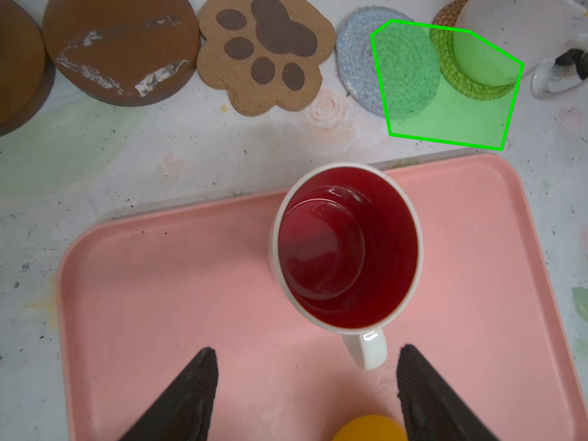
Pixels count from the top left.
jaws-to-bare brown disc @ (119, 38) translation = left: 14 cm, up: 10 cm, forward: 18 cm
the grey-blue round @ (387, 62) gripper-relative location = right: 8 cm, up: 9 cm, forward: 23 cm
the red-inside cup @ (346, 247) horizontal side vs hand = right
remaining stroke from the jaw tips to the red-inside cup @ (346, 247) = 12 cm
